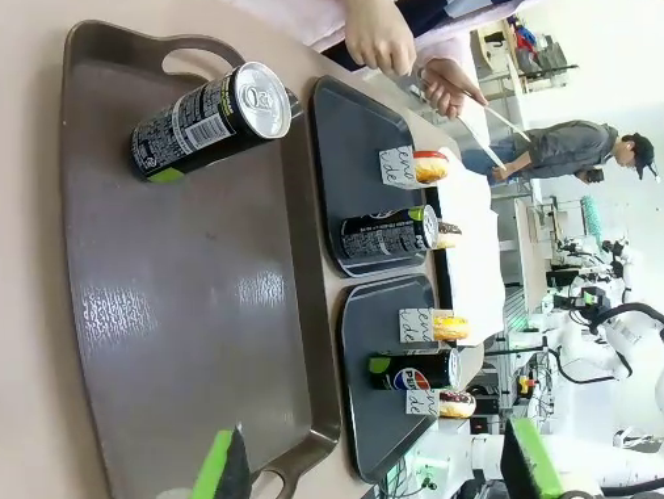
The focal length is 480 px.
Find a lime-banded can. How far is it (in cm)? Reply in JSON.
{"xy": [414, 369], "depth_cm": 58.7}
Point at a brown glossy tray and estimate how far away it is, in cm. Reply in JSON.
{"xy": [196, 273], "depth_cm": 37.6}
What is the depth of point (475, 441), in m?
1.11
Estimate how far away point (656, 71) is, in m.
3.35
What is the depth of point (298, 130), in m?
0.49
